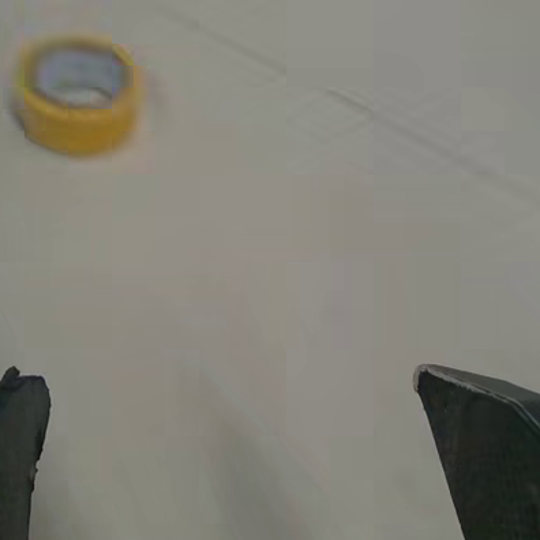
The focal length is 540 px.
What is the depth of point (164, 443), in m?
0.158
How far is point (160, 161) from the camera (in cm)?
20.8
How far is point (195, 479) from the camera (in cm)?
15.5
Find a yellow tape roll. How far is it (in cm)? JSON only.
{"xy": [79, 85], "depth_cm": 21.8}
